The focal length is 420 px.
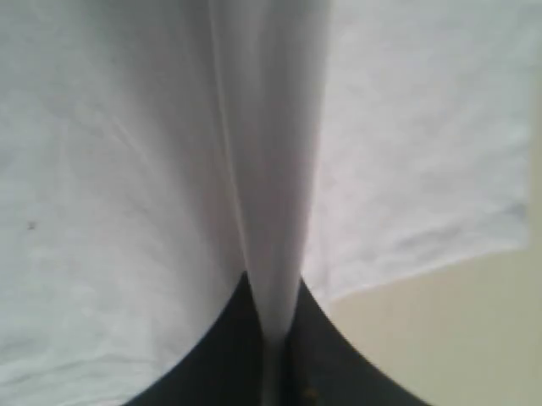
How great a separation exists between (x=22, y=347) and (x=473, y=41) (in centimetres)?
24.7

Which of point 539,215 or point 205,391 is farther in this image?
point 539,215

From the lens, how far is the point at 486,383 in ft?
0.93

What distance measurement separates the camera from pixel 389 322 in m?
0.24

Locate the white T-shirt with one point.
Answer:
[271,212]

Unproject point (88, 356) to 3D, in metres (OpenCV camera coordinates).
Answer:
(-0.083, 0.078, 0.192)

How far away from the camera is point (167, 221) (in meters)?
0.19

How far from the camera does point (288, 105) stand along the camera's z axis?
18.3cm

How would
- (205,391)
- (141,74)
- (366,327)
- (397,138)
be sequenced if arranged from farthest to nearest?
(366,327), (397,138), (141,74), (205,391)

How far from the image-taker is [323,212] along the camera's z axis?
205 millimetres

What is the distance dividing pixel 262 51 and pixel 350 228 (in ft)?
0.32

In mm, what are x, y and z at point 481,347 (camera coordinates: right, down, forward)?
(136, 104, 272)

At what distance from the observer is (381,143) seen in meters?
0.20

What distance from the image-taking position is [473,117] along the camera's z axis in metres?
0.21

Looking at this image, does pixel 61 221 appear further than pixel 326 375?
Yes

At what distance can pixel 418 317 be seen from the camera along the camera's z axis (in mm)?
248

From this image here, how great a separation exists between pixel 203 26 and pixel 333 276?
0.448 ft

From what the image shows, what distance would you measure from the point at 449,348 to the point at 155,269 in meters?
0.19
